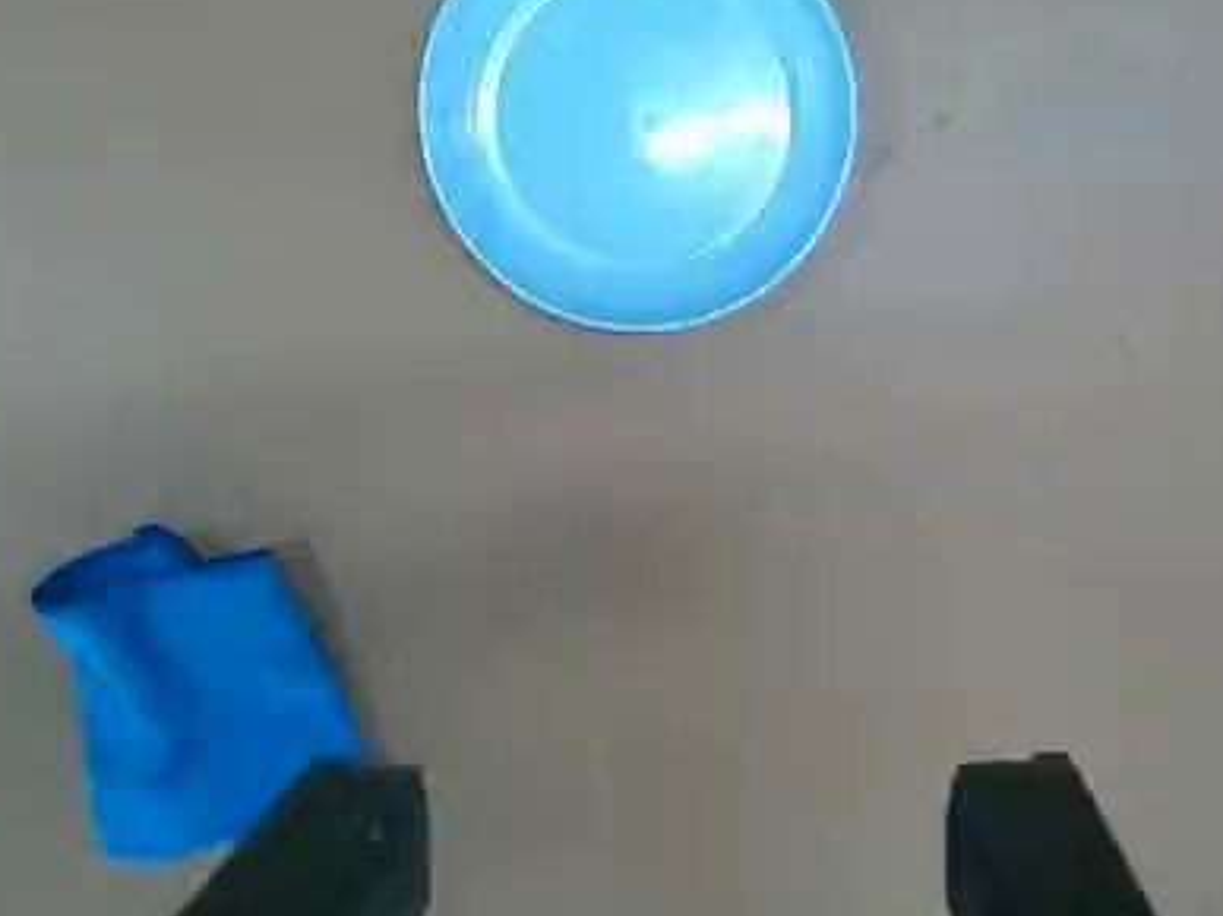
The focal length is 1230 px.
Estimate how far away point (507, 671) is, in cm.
61.1
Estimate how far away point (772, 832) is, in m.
0.628
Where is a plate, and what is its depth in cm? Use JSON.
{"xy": [633, 67], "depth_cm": 56.5}
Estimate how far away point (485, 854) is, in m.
0.625
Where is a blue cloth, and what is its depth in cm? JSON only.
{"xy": [206, 683], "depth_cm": 58.5}
